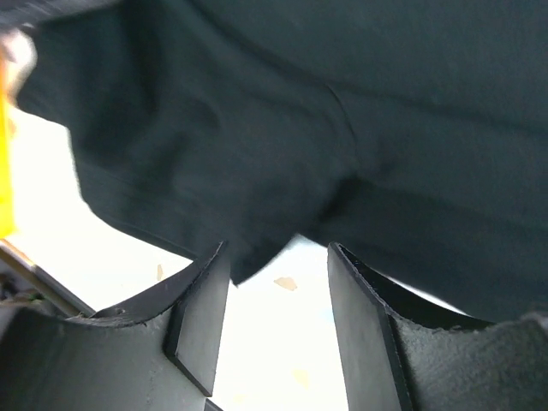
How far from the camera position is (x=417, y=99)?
144 mm

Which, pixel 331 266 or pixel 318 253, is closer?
pixel 331 266

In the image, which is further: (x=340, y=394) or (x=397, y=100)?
(x=340, y=394)

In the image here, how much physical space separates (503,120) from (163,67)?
6.99 inches

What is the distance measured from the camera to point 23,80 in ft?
0.77

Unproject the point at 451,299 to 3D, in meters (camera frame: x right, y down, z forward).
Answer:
(0.082, 0.042, 0.160)

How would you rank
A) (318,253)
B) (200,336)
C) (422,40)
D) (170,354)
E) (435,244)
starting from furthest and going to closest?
1. (318,253)
2. (435,244)
3. (422,40)
4. (200,336)
5. (170,354)

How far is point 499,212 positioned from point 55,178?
320 mm

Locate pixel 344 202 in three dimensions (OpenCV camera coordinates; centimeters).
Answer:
(3.2, -0.4, 17.0)

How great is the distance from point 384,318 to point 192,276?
5.8 cm

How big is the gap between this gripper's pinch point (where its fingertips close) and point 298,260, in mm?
49

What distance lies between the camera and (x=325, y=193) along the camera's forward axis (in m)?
0.17

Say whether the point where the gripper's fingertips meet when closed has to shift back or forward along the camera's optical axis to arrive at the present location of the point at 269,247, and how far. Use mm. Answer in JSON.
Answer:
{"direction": "forward", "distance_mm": 48}

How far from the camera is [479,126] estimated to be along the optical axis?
137 mm

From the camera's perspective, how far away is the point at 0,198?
31.6 centimetres

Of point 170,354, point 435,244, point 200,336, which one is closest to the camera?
point 170,354

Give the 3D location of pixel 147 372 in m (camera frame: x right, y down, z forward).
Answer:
(-0.024, 0.029, 0.061)

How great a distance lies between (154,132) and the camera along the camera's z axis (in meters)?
0.21

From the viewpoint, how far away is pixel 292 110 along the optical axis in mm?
169

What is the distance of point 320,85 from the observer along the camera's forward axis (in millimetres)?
161

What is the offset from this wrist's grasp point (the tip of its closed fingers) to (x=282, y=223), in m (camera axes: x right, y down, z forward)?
(0.002, -0.011, 0.035)

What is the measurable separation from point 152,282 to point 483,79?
0.813ft

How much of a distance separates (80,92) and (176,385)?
0.20m

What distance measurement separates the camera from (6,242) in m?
0.36

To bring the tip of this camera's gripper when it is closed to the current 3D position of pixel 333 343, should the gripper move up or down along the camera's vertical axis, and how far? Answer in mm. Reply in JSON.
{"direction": "down", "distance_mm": 62}

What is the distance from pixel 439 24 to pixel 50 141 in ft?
0.95
